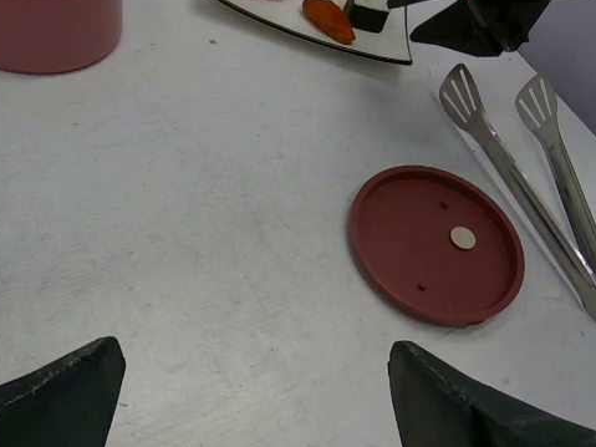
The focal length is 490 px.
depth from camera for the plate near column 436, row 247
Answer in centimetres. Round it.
approximately 39 centimetres
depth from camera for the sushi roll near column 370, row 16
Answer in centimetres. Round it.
approximately 49 centimetres
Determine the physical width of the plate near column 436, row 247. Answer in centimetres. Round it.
approximately 14 centimetres
